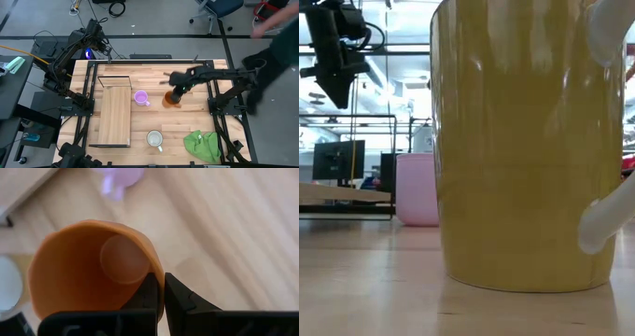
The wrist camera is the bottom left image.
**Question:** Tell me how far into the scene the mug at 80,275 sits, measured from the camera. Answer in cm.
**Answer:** 14.1cm or so.

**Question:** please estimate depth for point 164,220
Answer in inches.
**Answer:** Depth: 12.0in.

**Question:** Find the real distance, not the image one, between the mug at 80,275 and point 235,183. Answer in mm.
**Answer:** I get 302mm.

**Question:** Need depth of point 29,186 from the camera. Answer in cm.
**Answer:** I'd say 30.5cm.

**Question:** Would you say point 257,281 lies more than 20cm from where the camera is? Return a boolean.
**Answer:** True

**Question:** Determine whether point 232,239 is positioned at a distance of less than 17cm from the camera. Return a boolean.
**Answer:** False

